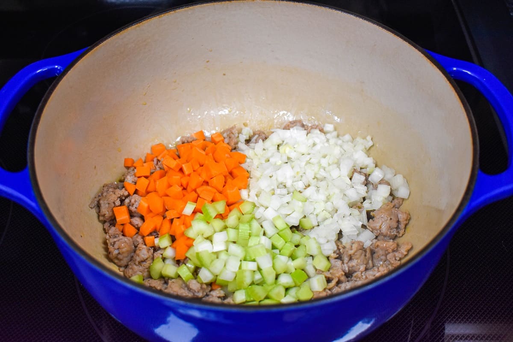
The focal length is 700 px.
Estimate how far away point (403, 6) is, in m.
0.616
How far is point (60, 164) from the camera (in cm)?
45.0
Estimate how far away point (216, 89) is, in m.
0.545
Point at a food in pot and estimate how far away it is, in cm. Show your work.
Position in the image: (257, 215)
Edges: (100, 220), (405, 213)
Span in the image = √((405 − 100)² + (220 − 213)²) = 305 px
Actual span ≈ 21.0 cm
Distance from the camera = focal length × actual span ÷ span in the image = 700 × 21.0 ÷ 305 = 48.2 cm
